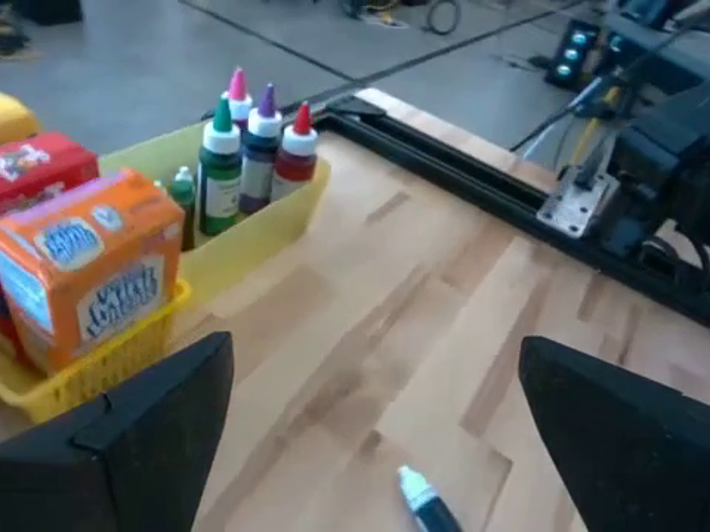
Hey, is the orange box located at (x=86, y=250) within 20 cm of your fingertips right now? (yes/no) yes
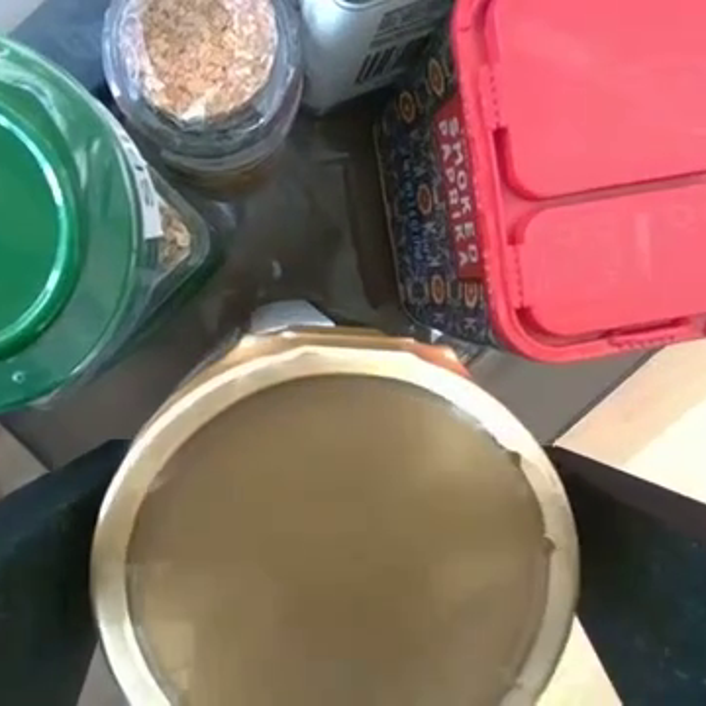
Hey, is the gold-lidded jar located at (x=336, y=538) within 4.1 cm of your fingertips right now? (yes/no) yes
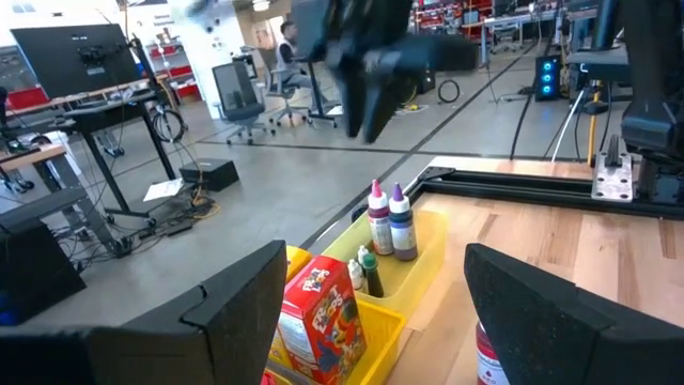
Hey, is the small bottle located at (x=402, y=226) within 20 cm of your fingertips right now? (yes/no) no
